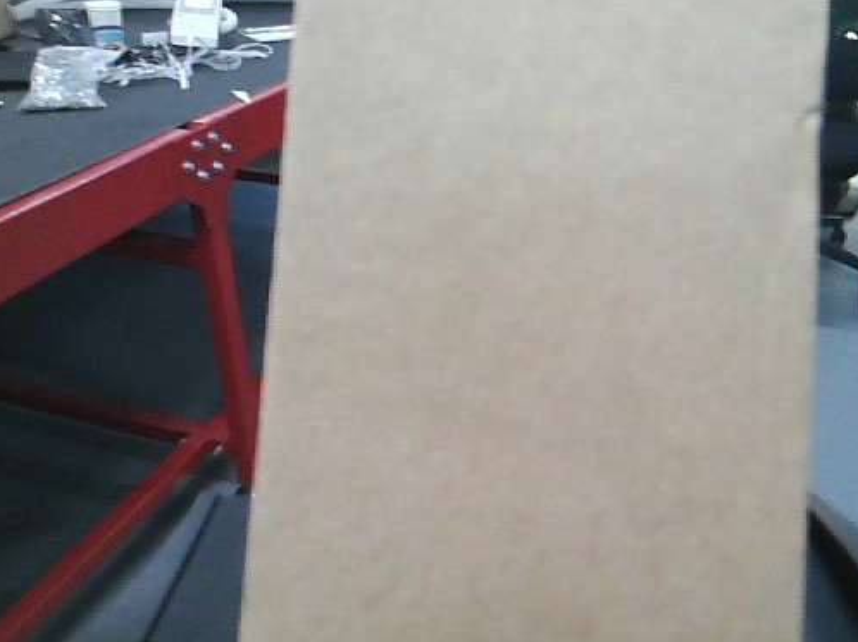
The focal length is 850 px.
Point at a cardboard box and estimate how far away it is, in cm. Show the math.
Position in the image: (533, 345)
Edge pixels: (267, 331), (812, 354)
Size in the image = sqrt((812 - 267)^2 + (354 - 331)^2) = 545 px
Actual size: about 5.0 cm
Depth = focal length * actual size / size in the image = 850 * 5.0 / 545 = 7.8 cm
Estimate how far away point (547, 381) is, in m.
0.078
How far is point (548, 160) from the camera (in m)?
0.077
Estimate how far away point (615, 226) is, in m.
0.077
